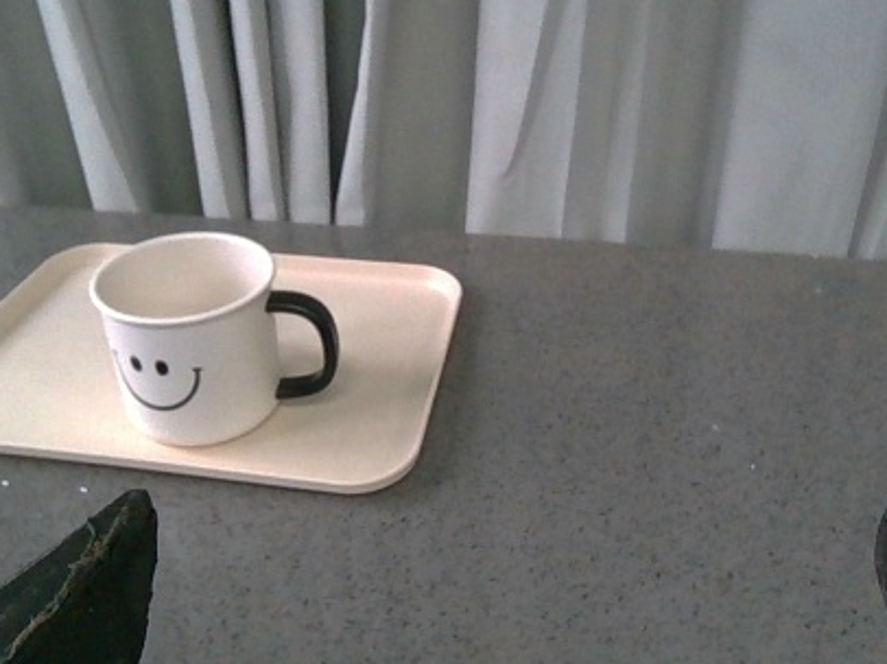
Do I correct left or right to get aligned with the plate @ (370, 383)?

left

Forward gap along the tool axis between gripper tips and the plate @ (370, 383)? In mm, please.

364

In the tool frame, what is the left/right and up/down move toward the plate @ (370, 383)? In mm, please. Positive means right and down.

[-55, 225]

